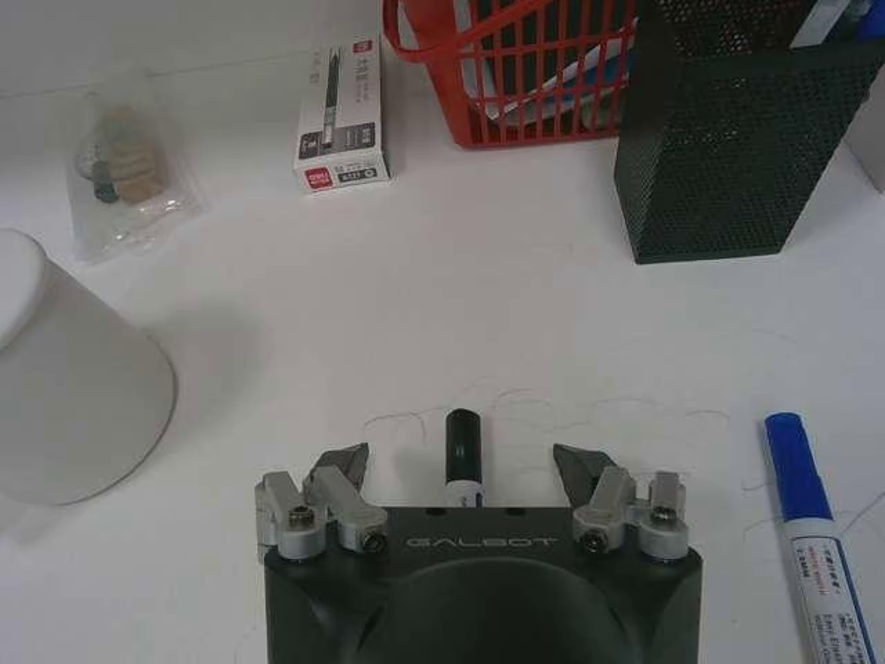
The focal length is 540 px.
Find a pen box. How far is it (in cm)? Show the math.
Location: (343, 116)
Opposite edges: (300, 116), (380, 109)
Apparent size = sqrt((380 - 300)^2 + (116 - 109)^2) = 80 px
True size ≈ 5.6 cm
Depth = focal length * true size / apparent size = 540 * 5.6 / 80 = 37.8 cm
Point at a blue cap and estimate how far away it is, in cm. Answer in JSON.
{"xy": [805, 509], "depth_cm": 19.3}
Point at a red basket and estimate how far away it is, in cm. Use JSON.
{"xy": [515, 71], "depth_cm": 29.8}
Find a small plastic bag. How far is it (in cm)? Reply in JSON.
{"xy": [122, 172], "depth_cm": 36.8}
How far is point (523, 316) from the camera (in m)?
0.275
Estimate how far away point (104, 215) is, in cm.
35.7
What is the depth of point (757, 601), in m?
0.191
